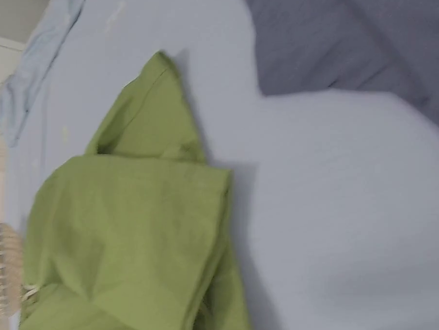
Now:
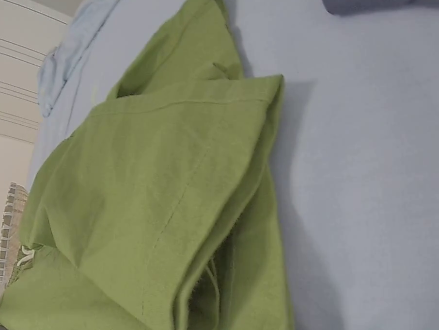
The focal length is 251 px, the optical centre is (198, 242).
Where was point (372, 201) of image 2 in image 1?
[296, 255]
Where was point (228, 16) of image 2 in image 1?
[183, 84]
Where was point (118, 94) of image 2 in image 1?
[97, 151]
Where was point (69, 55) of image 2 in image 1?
[27, 85]
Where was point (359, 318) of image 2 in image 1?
[296, 327]
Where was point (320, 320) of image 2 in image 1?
[274, 329]
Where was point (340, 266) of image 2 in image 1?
[281, 296]
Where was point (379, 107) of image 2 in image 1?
[300, 187]
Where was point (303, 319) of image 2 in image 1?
[264, 329]
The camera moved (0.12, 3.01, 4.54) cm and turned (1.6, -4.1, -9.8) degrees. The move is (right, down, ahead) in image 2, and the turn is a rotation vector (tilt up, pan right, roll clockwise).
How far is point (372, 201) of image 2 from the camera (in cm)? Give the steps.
Same point in image 1: (296, 255)
Lens distortion: too large to triangulate
Depth ≈ 6.5 cm
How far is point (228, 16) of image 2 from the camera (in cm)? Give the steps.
Same point in image 1: (183, 84)
Lens distortion: too large to triangulate
Depth ≈ 12.8 cm
